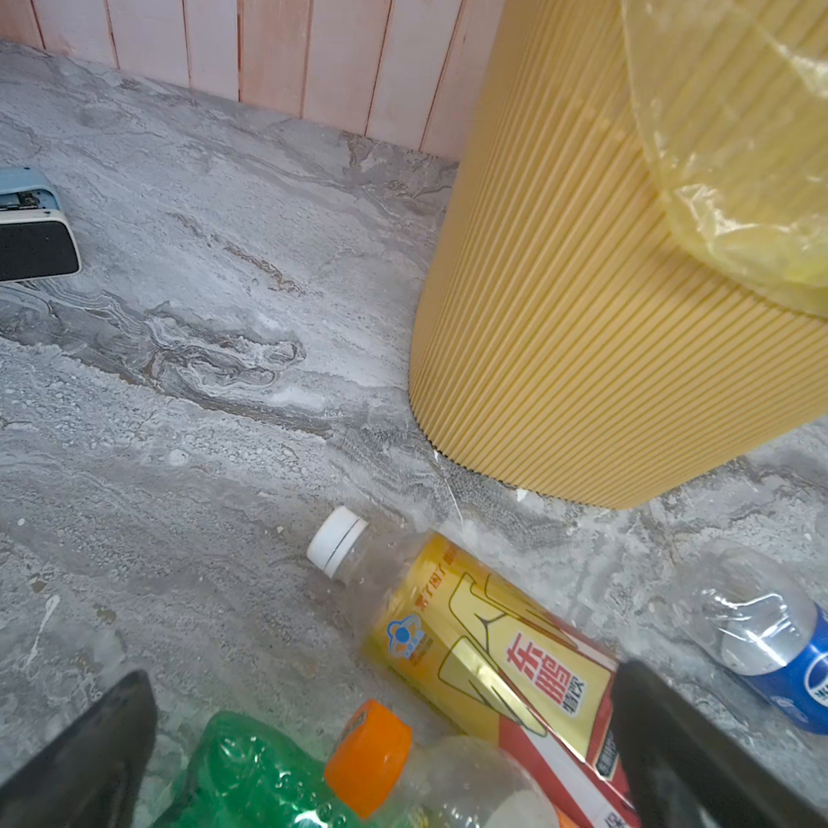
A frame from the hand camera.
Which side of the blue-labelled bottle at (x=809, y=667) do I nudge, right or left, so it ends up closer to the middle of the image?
right
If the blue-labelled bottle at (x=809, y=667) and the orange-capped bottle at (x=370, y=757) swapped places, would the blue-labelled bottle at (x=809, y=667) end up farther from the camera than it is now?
no
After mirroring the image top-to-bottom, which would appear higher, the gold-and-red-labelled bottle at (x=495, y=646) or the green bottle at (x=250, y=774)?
the green bottle
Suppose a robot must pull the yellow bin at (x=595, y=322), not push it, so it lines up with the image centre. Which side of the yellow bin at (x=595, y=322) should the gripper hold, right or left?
left
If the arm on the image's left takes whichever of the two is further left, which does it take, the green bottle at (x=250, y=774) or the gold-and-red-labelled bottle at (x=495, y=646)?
the green bottle
